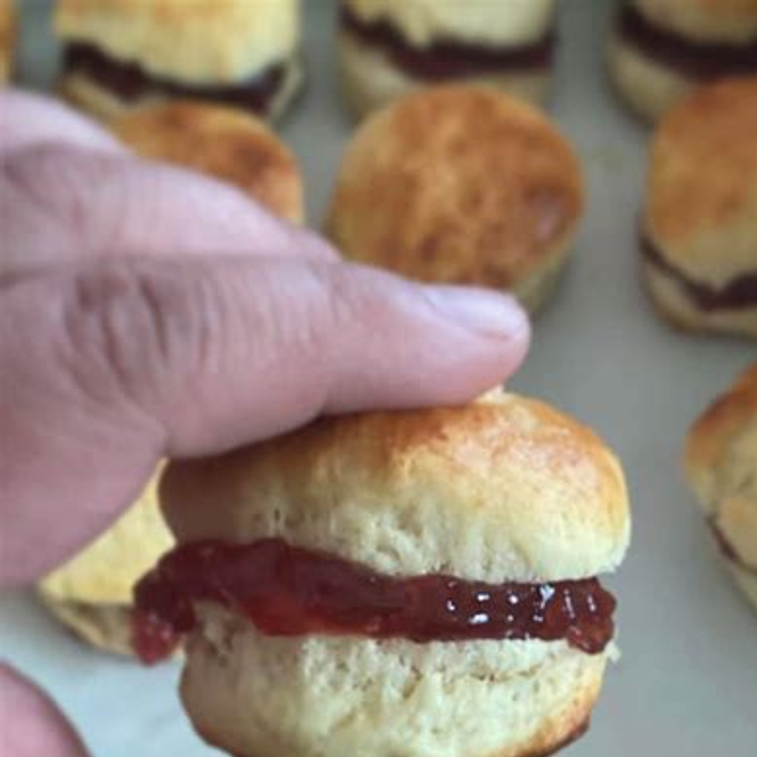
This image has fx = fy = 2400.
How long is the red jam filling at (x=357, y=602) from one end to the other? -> That's around 2.0 inches.
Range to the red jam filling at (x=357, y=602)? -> Roughly 10.0 inches.
